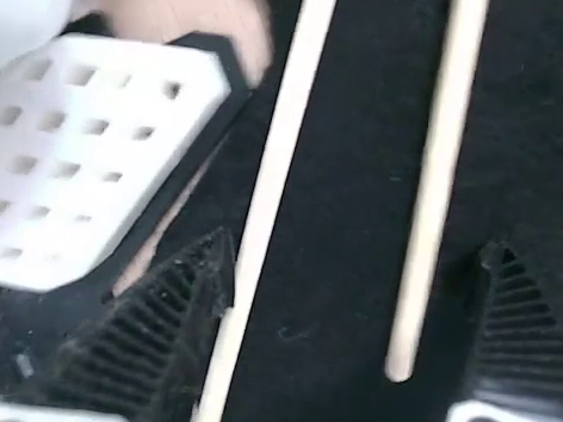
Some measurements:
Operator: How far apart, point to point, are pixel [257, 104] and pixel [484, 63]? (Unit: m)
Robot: about 0.047 m
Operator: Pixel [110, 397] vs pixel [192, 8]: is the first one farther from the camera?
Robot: no
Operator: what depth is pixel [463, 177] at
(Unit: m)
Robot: about 0.115 m
